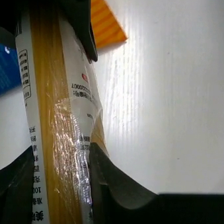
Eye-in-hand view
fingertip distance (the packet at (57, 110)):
30 mm
